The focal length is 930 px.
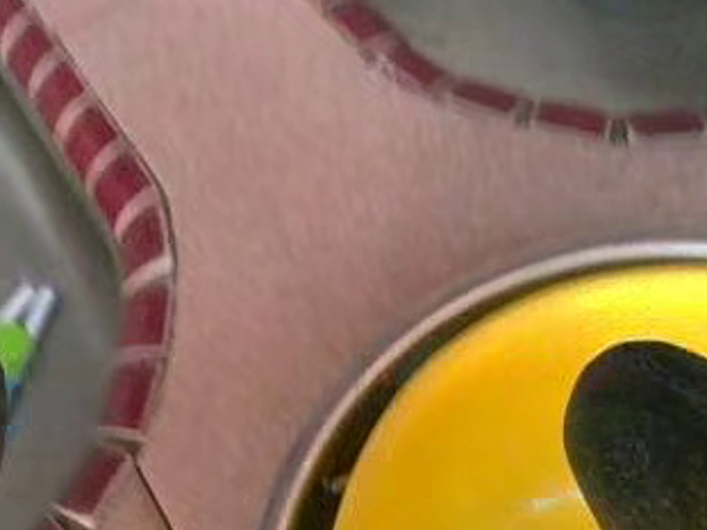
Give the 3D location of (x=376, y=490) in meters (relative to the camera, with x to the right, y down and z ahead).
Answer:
(0.003, 0.029, 0.118)

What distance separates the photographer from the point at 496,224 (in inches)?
8.24

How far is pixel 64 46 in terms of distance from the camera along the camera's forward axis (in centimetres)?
24.8

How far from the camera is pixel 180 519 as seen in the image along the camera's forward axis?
182 millimetres

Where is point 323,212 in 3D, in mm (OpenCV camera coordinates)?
(-7, -12, 215)

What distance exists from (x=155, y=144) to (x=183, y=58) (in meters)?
0.03

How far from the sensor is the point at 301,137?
0.740 ft

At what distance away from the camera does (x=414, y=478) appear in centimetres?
12.6

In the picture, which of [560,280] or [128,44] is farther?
[128,44]

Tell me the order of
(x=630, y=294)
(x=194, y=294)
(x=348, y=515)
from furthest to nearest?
(x=194, y=294), (x=630, y=294), (x=348, y=515)

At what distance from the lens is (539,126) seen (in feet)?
0.73

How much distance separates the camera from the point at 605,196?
21.1 centimetres

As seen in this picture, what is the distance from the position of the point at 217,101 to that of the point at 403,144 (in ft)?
0.16

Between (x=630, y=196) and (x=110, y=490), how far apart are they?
12.9cm

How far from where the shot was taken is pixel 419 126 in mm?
224

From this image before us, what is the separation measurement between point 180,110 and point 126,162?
0.064ft

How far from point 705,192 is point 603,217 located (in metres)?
0.02

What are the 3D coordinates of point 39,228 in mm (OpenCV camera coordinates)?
(-139, -17, 394)

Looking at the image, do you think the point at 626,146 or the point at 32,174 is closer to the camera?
the point at 626,146

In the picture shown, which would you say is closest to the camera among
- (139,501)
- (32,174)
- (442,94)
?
(139,501)

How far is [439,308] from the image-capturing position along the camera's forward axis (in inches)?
7.85

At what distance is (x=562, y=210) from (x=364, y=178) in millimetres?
44

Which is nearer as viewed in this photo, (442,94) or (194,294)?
(194,294)
